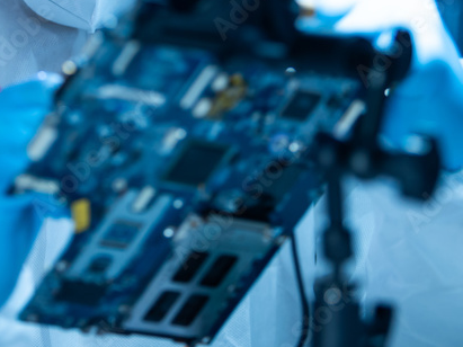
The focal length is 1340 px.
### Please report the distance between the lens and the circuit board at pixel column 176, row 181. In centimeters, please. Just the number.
73.9

